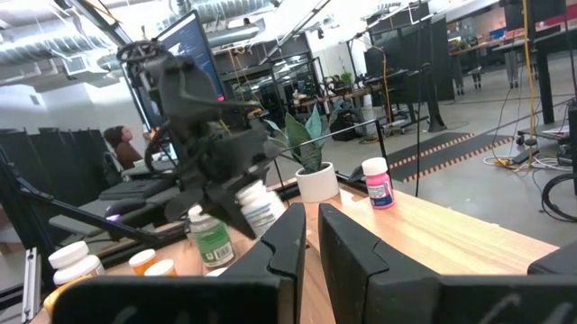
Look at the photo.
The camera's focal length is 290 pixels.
distance point 127,194 and point 210,257
(A) 69 cm (B) 49 cm (C) 97 cm
-> (A)
distance point 217,157 and point 54,101
(A) 509 cm (B) 1027 cm
-> (A)
distance point 81,306 and point 265,32
(A) 1625 cm (B) 924 cm (C) 525 cm
-> (C)
How far is point 217,157 from where the picture was taken?
(A) 23 cm (B) 37 cm
-> (B)
depth of point 127,194 relative to point 81,306, how much more
(A) 102 cm (B) 223 cm
-> (A)
Next: point 546,78 or point 210,257, which is closer to the camera?
(A) point 210,257 (B) point 546,78
-> (A)
280 cm: is point 54,101 farther than that from the camera?
(A) Yes (B) No
-> (A)
